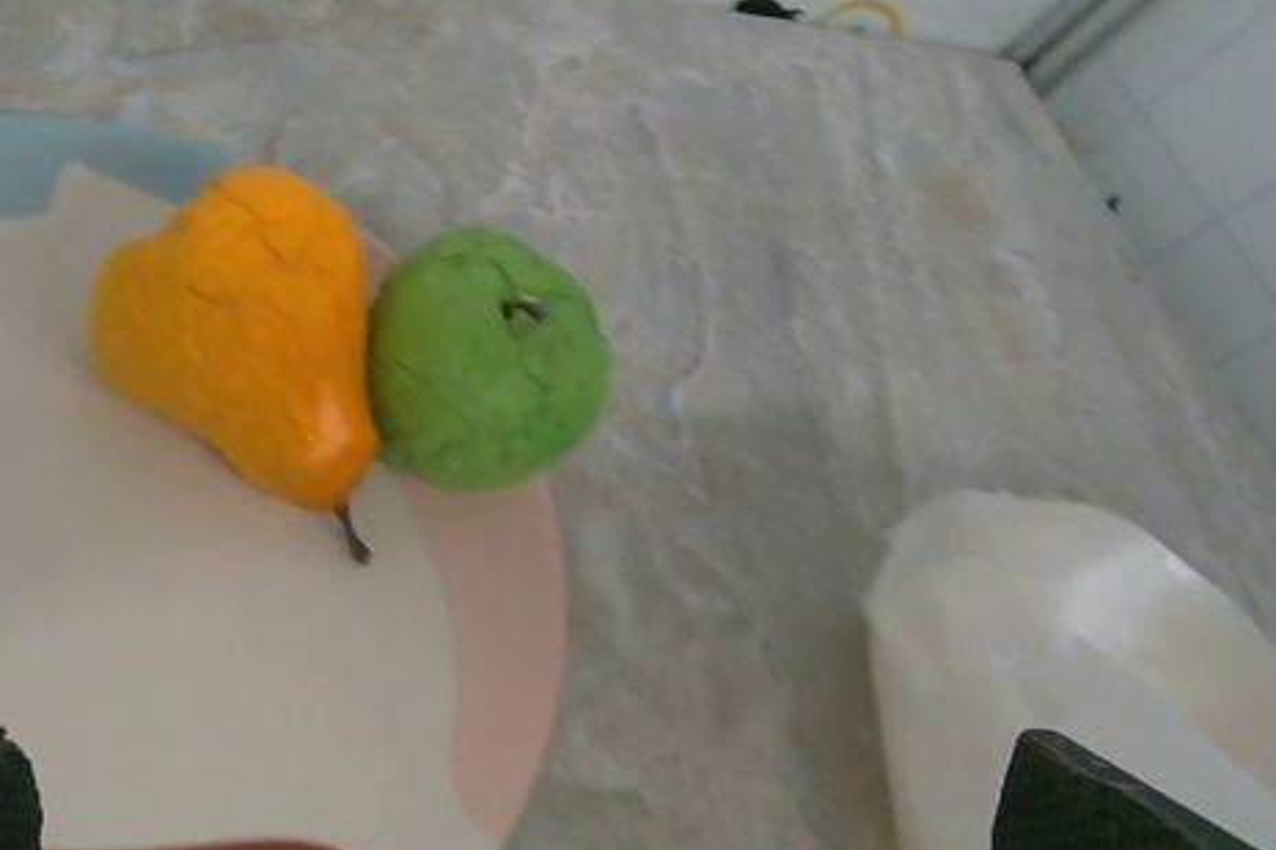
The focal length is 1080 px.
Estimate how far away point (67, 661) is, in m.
0.248
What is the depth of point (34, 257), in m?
0.294
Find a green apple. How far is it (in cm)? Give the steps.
Position in the image: (490, 350)
Edge pixels: (490, 229), (490, 488)
Apparent size = 488 - 229 = 259 px
Actual size ≈ 6.9 cm
Distance = focal length · actual size / apparent size = 1080 · 6.9 / 259 = 28.8 cm
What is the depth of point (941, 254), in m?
0.520
